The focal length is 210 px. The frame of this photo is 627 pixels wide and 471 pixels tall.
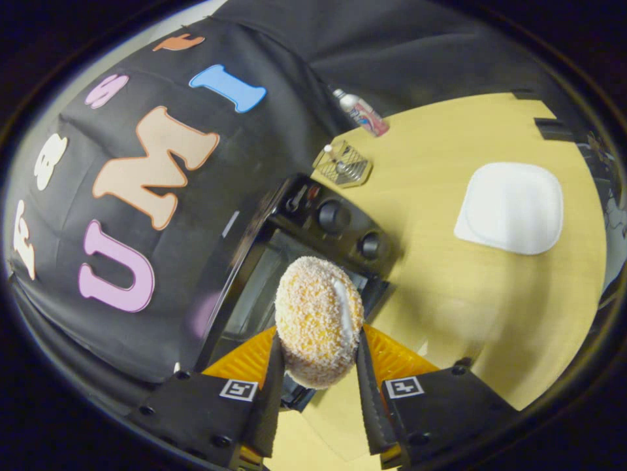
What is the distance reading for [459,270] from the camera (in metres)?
0.207

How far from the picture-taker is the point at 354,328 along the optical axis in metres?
0.109

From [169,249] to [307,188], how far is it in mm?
550

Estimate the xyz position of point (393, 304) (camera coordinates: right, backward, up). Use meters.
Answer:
(0.104, -0.253, -0.103)

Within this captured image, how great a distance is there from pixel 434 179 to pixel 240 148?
22.12 inches

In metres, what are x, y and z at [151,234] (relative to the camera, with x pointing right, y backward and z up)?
(-0.475, -0.497, 0.010)

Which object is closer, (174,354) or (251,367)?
(251,367)

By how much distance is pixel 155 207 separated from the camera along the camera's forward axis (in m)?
0.491

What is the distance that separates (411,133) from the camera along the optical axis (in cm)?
40.8

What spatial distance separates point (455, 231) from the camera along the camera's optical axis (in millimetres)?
234

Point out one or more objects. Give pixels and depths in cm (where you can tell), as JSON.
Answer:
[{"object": "little bottle", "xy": [360, 113], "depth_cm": 46.7}, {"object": "small wire rack", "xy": [343, 164]}, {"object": "counter", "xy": [487, 301], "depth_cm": 16.1}, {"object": "glass door", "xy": [255, 288]}, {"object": "black toaster oven", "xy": [291, 249]}]

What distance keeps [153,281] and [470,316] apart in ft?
2.460

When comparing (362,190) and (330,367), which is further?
(362,190)

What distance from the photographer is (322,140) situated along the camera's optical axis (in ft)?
2.470

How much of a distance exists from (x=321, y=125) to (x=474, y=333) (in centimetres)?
86.2

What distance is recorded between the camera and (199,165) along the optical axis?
54.2cm

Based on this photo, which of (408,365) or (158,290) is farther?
(158,290)

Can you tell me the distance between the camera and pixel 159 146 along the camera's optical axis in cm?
46.0
